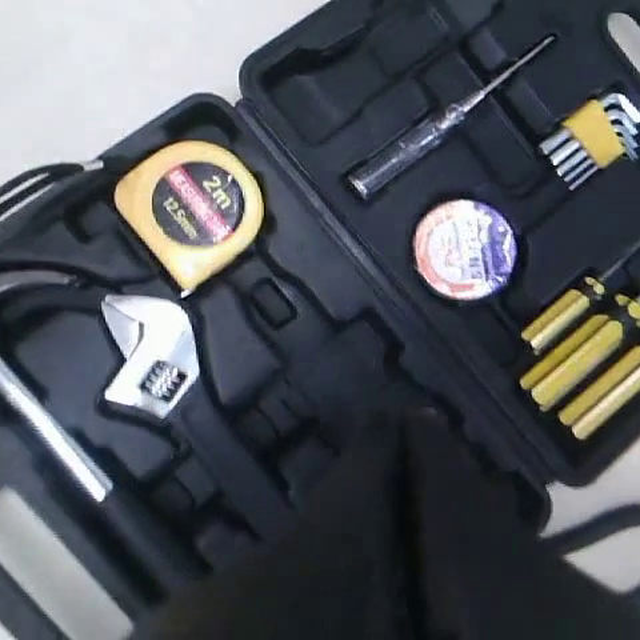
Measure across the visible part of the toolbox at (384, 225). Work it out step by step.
Real size: about 25.7 cm
Edges: (266, 46), (554, 480)
Size in the image = sqrt((554 - 266)^2 + (480 - 46)^2) = 521 px
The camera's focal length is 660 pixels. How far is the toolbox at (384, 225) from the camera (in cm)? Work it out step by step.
Depth = focal length * real size / size in the image = 660 * 25.7 / 521 = 32.6 cm
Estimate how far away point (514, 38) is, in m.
0.350
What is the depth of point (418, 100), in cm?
33.3
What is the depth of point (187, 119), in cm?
30.9
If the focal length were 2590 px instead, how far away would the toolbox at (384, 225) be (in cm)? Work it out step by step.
Depth = focal length * real size / size in the image = 2590 * 25.7 / 521 = 127.8 cm
